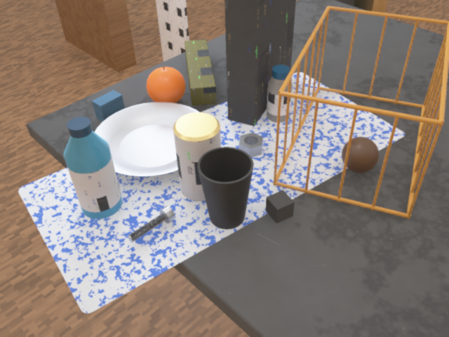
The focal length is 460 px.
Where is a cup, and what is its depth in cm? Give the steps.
Location: (226, 194)
Opposite edges: (221, 147), (239, 224)
Size in pixels = √((239 − 221)² + (224 − 147)²) = 79 px
Real size ≈ 11.3 cm
Depth = focal length × real size ÷ size in pixels = 460 × 11.3 ÷ 79 = 65.8 cm
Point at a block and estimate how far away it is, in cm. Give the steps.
Location: (108, 104)
Opposite edges: (95, 112), (122, 97)
Size in pixels = √((122 − 95)² + (112 − 97)²) = 31 px
Real size ≈ 5.8 cm
Depth = focal length × real size ÷ size in pixels = 460 × 5.8 ÷ 31 = 86.1 cm
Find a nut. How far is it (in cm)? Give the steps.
Location: (251, 144)
Opposite edges: (239, 144), (262, 144)
Size in pixels = 262 − 239 = 23 px
Real size ≈ 3.8 cm
Depth = focal length × real size ÷ size in pixels = 460 × 3.8 ÷ 23 = 76.0 cm
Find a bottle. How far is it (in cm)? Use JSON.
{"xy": [273, 94], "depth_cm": 81.1}
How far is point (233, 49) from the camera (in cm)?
75.6
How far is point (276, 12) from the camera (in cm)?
77.9
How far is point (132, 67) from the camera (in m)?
2.48
